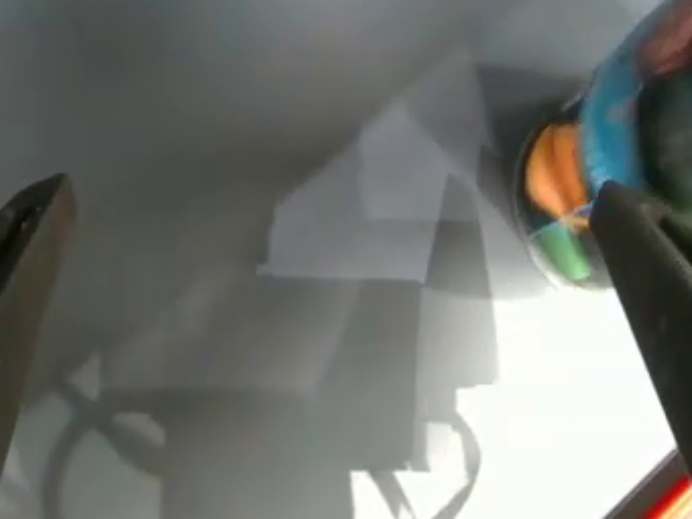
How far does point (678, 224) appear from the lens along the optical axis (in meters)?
0.114

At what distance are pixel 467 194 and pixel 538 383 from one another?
0.054 meters

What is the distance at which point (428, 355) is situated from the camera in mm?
182

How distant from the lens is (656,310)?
0.110 m

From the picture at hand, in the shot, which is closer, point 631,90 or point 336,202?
point 631,90

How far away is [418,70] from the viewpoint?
0.630ft

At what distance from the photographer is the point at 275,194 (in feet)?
0.610

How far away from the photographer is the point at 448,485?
0.179 metres

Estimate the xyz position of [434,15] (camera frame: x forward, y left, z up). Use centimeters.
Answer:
(19.4, -2.5, 7.1)

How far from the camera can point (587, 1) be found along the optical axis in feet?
0.642

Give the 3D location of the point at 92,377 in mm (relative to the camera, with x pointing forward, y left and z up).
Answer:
(177, 69, -32)

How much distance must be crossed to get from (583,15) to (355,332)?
0.366 feet

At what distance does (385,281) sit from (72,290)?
8.7 cm

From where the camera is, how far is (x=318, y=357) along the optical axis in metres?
0.181

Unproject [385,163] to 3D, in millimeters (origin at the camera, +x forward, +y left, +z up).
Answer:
(188, -11, 27)

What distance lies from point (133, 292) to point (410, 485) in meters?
0.090

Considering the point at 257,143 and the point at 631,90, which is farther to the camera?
the point at 257,143

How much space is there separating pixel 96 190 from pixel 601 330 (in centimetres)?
14.4

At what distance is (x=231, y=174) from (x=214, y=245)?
0.068 ft

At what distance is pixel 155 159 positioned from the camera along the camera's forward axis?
0.186m

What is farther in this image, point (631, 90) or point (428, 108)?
point (428, 108)
